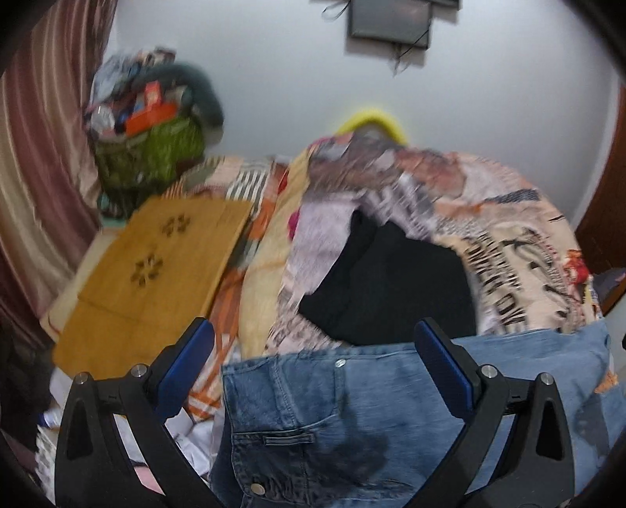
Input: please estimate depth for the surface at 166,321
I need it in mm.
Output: approximately 318mm
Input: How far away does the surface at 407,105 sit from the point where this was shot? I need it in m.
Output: approximately 1.066m
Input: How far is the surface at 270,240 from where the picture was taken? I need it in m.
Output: approximately 0.468m
